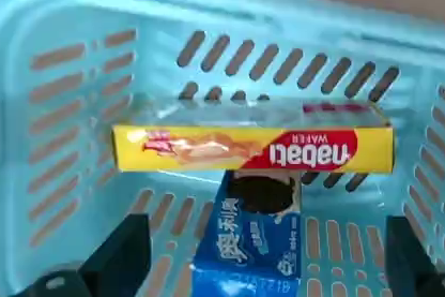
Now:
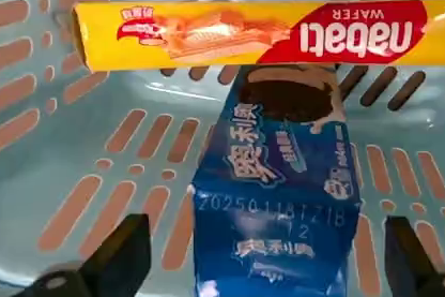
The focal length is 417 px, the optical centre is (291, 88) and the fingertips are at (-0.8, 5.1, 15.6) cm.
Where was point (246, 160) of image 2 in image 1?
[228, 245]
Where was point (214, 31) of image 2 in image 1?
[210, 148]
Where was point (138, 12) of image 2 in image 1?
[158, 133]
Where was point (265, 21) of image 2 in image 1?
[246, 142]
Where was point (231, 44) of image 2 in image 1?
[222, 157]
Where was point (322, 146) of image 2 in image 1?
[281, 233]
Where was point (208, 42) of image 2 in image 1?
[206, 155]
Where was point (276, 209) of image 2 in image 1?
[245, 281]
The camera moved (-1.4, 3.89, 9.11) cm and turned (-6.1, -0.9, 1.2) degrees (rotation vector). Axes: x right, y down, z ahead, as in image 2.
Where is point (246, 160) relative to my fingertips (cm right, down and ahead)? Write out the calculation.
Match in image 1: (228, 245)
Lens distortion: small
Without the rotation = (228, 245) rotated by (6.1, 0.9, -1.2) degrees = (239, 197)
Parallax in y = 197 − 160 = 37 px
Pixels from centre = 197 − 88 = 109 px
Depth = (focal length × move down − pixels from centre × move ahead) / parallax = (417 × 3.89 − 109 × 9.11) / 37 = (1622.13 − 992.99) / 37 = 629.14 / 37 = 17.0 cm
Right of the camera = (x − centre x) × depth / focal length = (246 − 291) × 17.0 / 417 = -1.8 cm
Down from the camera = (y − centre y) × depth / focal length = (160 − 88) × 17.0 / 417 = 2.9 cm
Offset = (right, down, depth) − fingertips = (-1.8, 2.9, 17.0) − (-0.8, 5.1, 15.6) = (-1.0, -2.2, 1.4) cm
Between the fingers? no
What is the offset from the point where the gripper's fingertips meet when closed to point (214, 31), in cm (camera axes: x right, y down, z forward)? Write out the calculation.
Match in image 1: (210, 148)
Lens distortion: small
Without the rotation = (210, 148) rotated by (6.1, 0.9, -1.2) degrees = (218, 105)
Parallax in y = 105 − 31 = 74 px
Pixels from centre = 105 − 88 = 17 px
Depth = (focal length × move down − pixels from centre × move ahead) / parallax = (417 × 3.89 − 17 × 9.11) / 74 = (1622.13 − 154.87) / 74 = 1467.26 / 74 = 19.8 cm
Right of the camera = (x − centre x) × depth / focal length = (214 − 291) × 19.8 / 417 = -3.7 cm
Down from the camera = (y − centre y) × depth / focal length = (31 − 88) × 19.8 / 417 = -2.7 cm
Offset = (right, down, depth) − fingertips = (-3.7, -2.7, 19.8) − (-0.8, 5.1, 15.6) = (-2.9, -7.8, 4.2) cm
Between the fingers? no
